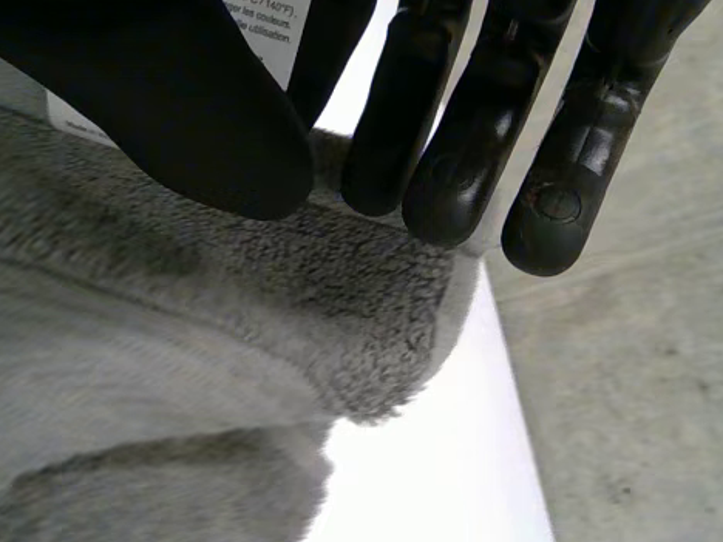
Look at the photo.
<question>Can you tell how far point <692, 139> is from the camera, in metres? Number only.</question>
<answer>0.594</answer>
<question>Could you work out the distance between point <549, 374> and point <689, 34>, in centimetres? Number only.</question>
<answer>37.4</answer>
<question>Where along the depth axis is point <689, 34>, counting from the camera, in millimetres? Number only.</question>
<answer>613</answer>
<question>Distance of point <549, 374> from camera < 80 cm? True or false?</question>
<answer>true</answer>
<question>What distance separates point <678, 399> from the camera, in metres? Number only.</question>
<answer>0.560</answer>
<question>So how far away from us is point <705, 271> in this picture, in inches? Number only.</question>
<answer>22.4</answer>
